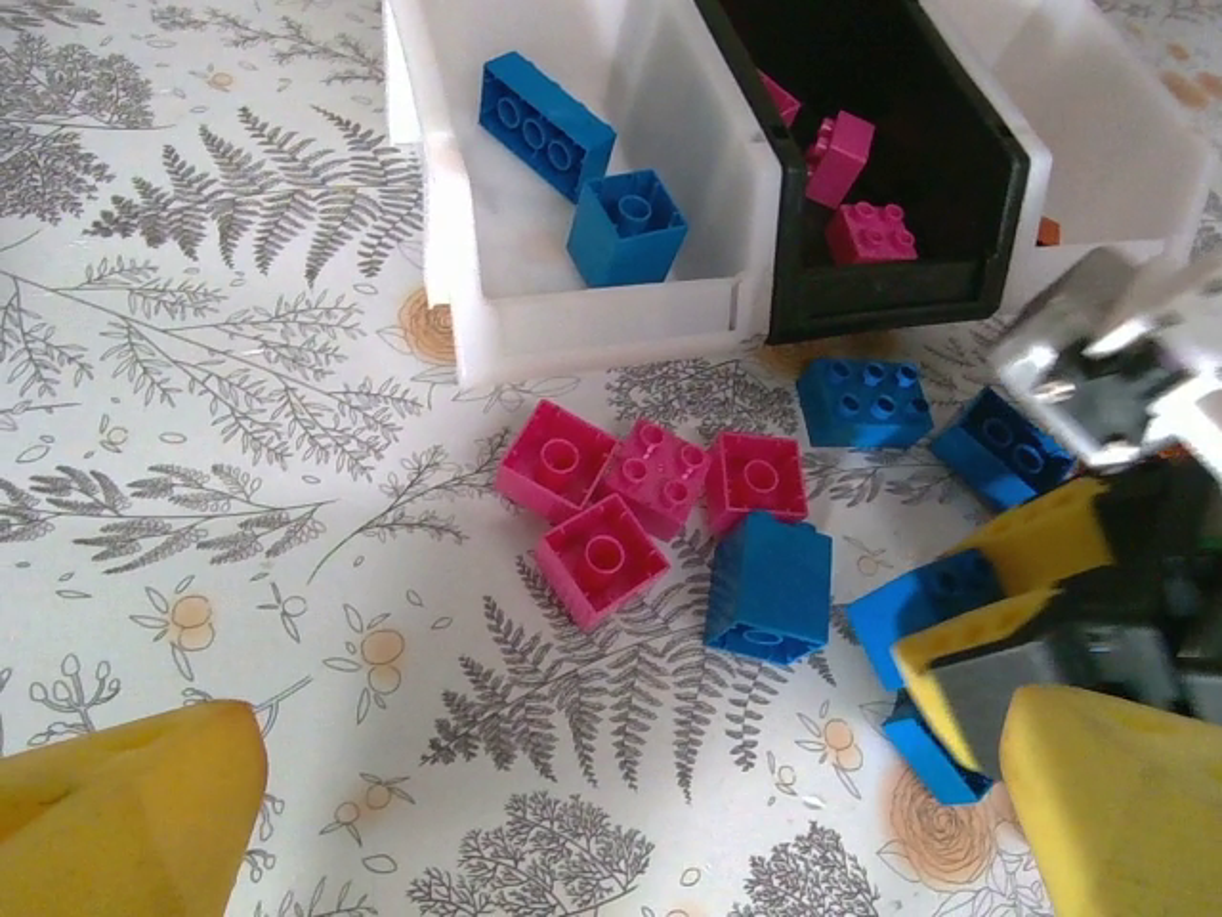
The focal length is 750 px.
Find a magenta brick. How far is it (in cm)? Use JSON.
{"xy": [837, 153], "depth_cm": 35.2}
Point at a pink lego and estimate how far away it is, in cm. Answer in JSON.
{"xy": [600, 558], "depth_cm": 24.6}
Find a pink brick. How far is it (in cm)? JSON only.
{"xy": [548, 472], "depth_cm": 25.1}
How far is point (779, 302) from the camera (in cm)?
28.4
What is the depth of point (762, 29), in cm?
36.3
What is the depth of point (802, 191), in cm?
27.0
